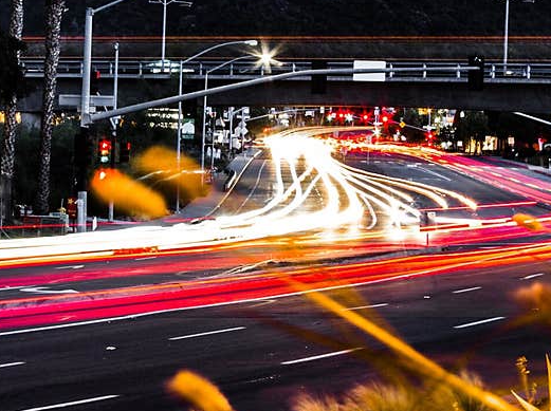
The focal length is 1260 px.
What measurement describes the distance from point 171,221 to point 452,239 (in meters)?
15.2

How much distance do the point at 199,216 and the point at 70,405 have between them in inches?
1997

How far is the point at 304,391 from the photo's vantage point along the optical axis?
17.6m

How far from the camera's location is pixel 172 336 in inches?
899

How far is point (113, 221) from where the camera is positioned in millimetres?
58475

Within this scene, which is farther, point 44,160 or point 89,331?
point 44,160

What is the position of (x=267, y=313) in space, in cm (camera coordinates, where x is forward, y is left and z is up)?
(2663, 18, -227)

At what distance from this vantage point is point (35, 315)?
82.7 feet

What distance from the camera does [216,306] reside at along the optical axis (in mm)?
27608

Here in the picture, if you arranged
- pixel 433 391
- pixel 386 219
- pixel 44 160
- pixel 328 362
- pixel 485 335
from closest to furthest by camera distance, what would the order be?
pixel 433 391, pixel 328 362, pixel 485 335, pixel 44 160, pixel 386 219

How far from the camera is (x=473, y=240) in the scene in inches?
2058

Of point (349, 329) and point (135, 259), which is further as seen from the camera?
point (135, 259)

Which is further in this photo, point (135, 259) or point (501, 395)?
point (135, 259)

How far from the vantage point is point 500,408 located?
8559mm

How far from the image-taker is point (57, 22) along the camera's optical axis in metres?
54.8

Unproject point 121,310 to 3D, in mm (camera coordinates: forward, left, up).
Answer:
(26587, 3263, -2214)

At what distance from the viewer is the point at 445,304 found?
2945 centimetres

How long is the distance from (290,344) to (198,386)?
523 inches

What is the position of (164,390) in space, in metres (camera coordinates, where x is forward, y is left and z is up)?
(17.46, 1.54, -2.57)

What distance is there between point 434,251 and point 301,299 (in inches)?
696

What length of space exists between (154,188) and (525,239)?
25.5 m

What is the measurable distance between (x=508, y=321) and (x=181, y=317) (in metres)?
6.72

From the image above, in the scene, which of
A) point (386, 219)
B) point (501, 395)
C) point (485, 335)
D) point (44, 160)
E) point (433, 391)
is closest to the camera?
point (433, 391)
